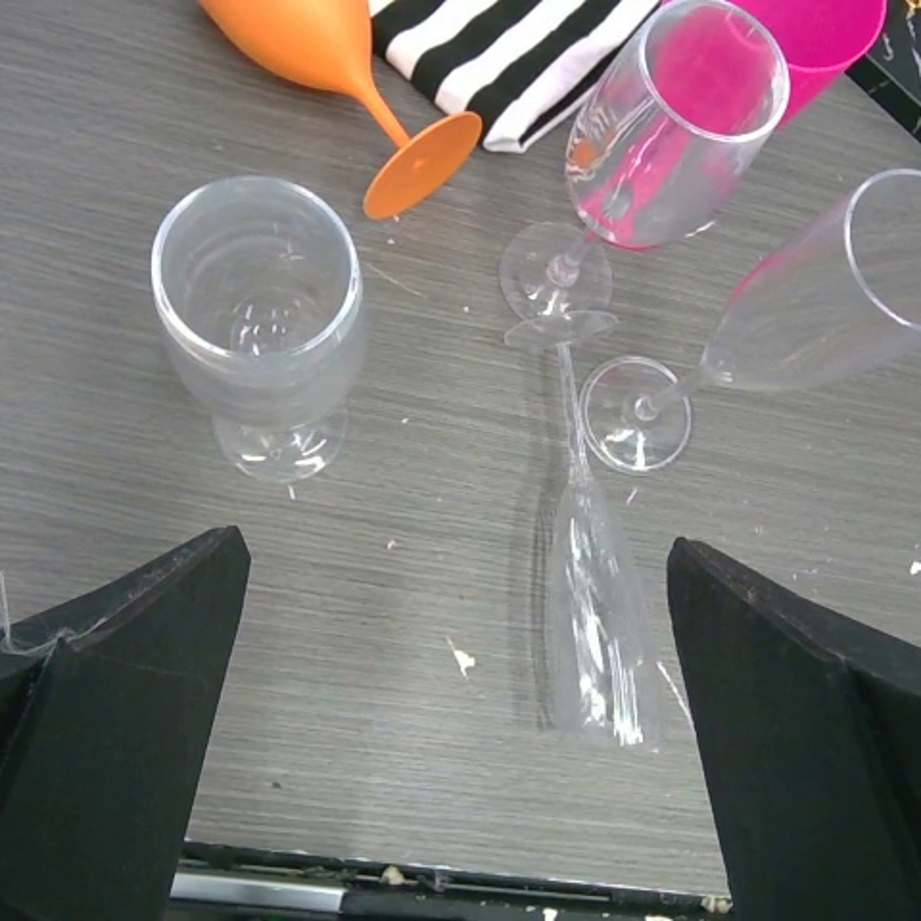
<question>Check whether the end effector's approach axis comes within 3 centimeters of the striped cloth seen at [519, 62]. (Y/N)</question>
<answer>N</answer>
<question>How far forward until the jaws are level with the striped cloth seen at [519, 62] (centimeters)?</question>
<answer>approx. 37.7 centimeters</answer>
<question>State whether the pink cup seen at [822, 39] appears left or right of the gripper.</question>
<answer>right</answer>
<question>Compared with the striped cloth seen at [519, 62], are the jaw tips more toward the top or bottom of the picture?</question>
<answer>bottom</answer>
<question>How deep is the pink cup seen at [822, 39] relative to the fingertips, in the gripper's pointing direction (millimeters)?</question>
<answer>approx. 263 millimeters</answer>
